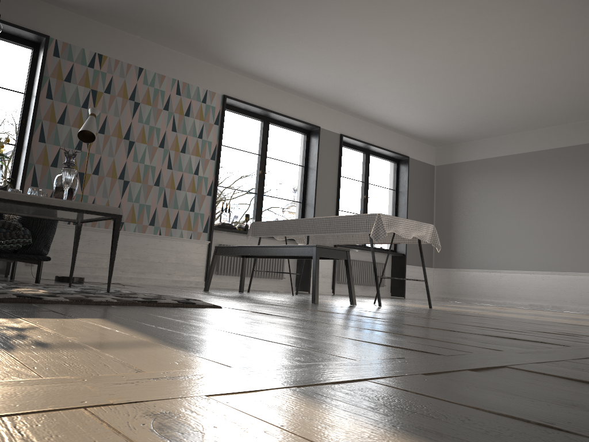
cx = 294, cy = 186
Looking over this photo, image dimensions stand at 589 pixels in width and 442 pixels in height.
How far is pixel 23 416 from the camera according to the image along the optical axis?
0.53 m

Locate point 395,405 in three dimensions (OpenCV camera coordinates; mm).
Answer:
(139, 303, 703)

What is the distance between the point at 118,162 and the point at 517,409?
5833 millimetres

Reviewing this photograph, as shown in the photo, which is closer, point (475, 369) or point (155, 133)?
point (475, 369)

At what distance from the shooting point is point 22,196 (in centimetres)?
264

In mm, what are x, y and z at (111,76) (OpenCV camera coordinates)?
(-2178, -1299, 6049)

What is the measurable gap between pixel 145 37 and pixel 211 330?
220 inches

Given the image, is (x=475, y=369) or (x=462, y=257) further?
(x=462, y=257)

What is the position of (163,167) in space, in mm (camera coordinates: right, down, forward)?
(-1639, -238, 6374)

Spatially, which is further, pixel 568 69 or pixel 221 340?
pixel 568 69

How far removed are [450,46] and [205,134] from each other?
327cm

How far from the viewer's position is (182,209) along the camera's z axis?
6482 mm

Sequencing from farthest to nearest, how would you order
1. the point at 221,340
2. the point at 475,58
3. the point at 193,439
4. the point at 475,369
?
1. the point at 475,58
2. the point at 221,340
3. the point at 475,369
4. the point at 193,439

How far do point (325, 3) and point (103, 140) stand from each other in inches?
116

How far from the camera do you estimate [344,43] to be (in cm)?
610

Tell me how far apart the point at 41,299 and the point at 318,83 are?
5820 mm

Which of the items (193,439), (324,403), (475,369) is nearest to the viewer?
(193,439)

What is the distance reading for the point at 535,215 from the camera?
8491 mm

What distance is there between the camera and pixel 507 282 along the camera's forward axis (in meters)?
8.65

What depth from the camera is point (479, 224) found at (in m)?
9.24

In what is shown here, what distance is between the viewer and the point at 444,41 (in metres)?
5.89

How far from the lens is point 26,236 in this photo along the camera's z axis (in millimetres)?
3734

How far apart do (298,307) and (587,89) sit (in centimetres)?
580
